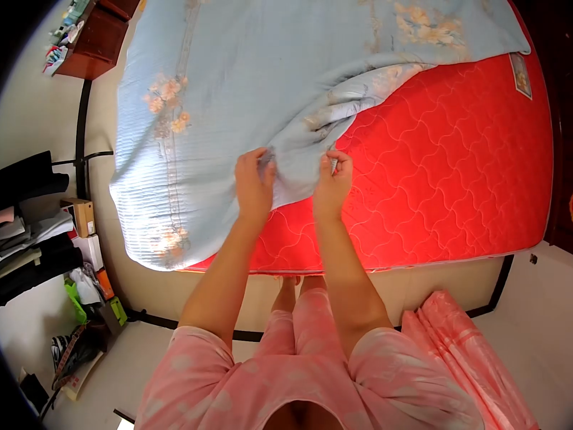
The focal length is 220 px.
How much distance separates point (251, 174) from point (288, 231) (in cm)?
34.1

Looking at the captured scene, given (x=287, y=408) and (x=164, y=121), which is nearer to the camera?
(x=287, y=408)

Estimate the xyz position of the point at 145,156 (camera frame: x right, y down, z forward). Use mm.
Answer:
(-517, -211, 657)

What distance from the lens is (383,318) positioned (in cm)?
33.0

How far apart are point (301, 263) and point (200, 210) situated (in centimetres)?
39.1

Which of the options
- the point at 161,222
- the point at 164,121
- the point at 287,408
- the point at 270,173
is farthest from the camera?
the point at 161,222

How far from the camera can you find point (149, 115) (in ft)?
2.11

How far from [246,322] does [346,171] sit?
1.27 m

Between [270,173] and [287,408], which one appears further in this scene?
[270,173]

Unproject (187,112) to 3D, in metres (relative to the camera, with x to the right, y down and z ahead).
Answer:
(-0.336, -0.338, 0.619)

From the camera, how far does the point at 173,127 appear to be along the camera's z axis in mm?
626

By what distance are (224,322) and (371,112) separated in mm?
684

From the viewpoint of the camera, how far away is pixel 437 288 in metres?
1.15

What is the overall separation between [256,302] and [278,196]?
3.244 feet

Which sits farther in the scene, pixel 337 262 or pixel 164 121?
pixel 164 121

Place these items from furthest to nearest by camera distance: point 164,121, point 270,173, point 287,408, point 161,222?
point 161,222
point 164,121
point 270,173
point 287,408

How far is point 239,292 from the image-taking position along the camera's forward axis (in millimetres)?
364

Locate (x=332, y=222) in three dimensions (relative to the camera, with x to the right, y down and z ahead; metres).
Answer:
(0.077, 0.012, 0.367)

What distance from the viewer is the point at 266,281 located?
49.59 inches

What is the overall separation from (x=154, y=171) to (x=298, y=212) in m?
0.54

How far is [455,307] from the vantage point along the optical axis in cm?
91.9

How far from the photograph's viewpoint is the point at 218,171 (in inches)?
26.73

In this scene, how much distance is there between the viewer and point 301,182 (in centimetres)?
40.8
